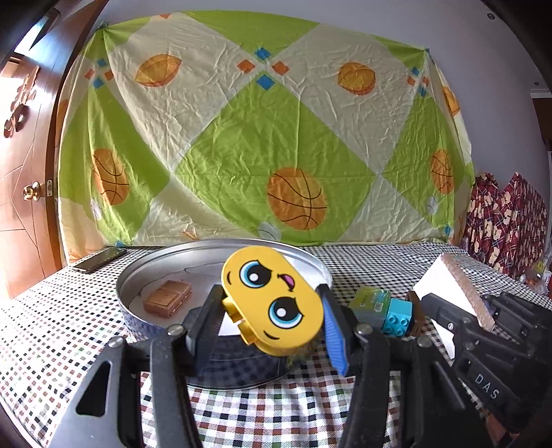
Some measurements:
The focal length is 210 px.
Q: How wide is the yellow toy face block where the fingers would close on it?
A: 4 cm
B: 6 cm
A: A
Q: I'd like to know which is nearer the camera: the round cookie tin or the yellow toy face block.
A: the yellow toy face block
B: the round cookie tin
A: A
